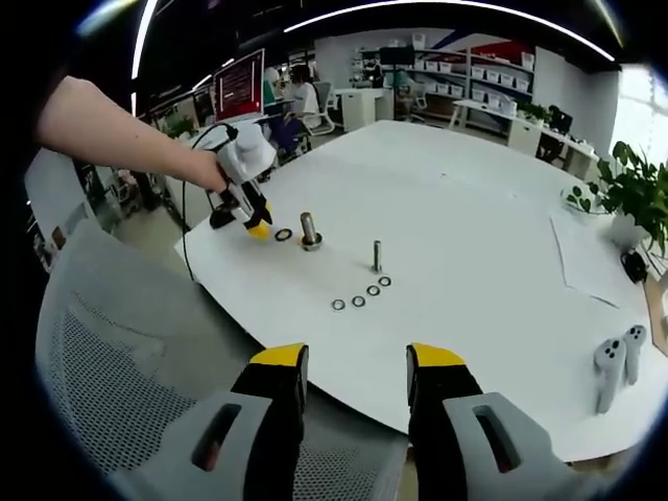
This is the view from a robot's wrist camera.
> What's the camera depth reading for pixel <378, 230>?
I'd say 40.8 cm.
> Which one's nearer, pixel <361, 231> or pixel <362, 187>?
Pixel <361, 231> is nearer.
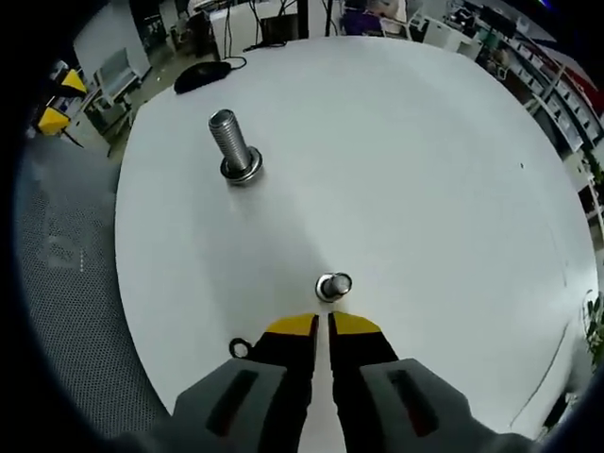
> What's the camera depth reading for pixel <384, 299>?
I'd say 13.1 cm.
> Which one's nearer, pixel <285, 59> or pixel <276, 118>?
Pixel <276, 118> is nearer.
